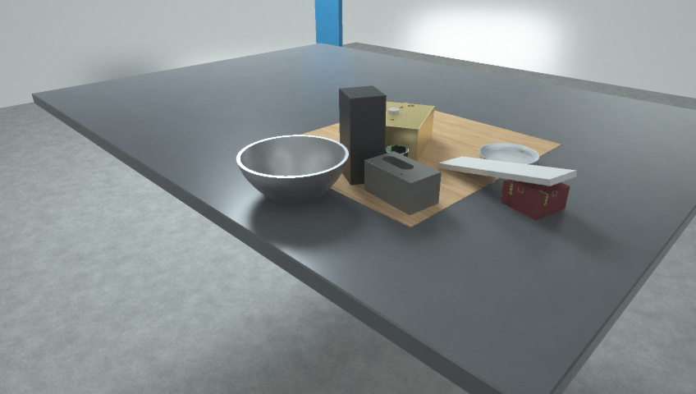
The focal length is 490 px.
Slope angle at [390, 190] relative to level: 90°
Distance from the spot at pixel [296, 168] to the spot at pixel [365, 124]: 14 cm
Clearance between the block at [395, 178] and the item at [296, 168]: 3 cm
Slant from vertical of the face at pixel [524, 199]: 0°
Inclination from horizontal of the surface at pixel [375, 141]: 90°
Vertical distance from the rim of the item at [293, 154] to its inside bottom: 6 cm
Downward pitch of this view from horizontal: 27°
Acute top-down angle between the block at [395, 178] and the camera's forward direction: 37°
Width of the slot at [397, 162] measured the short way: 2 cm
